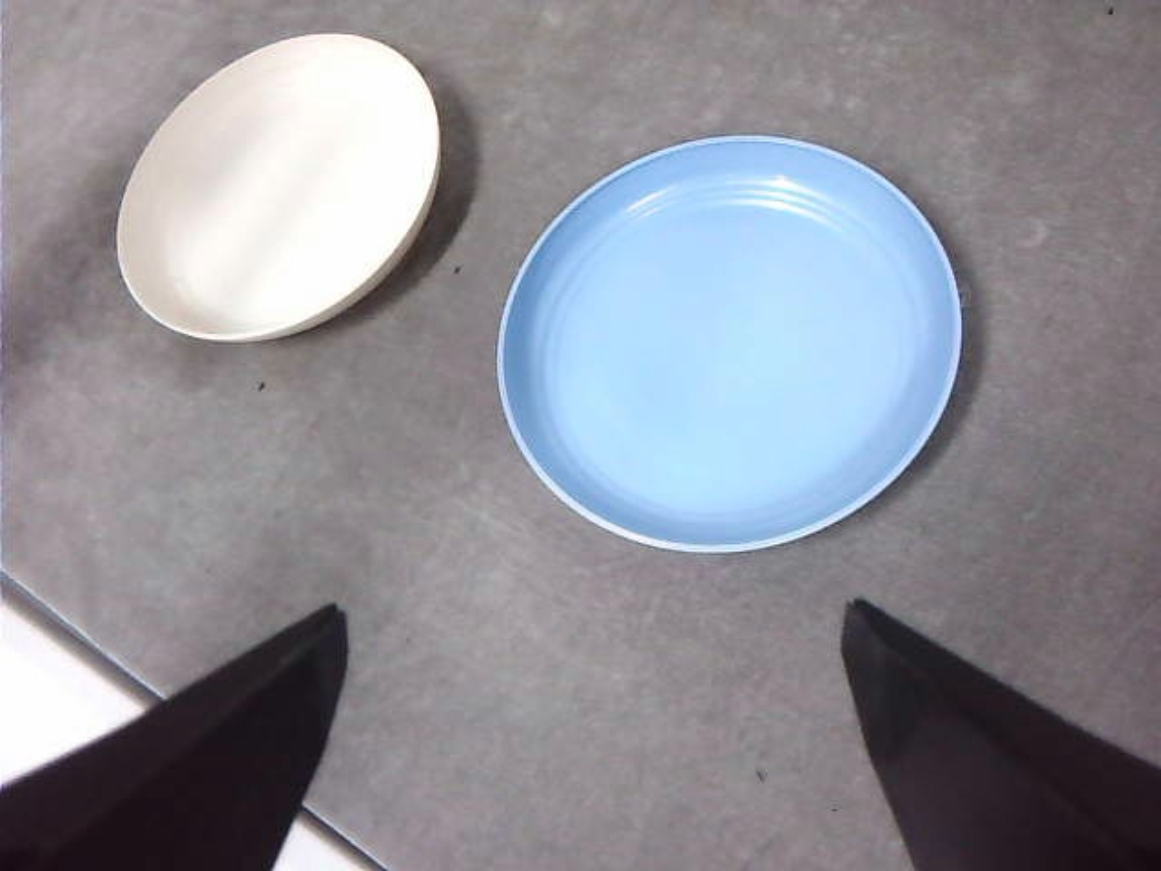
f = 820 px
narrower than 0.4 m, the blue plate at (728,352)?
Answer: Yes
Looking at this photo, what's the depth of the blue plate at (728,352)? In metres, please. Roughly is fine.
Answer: The z-distance from the camera to the blue plate at (728,352) is 0.38 m.
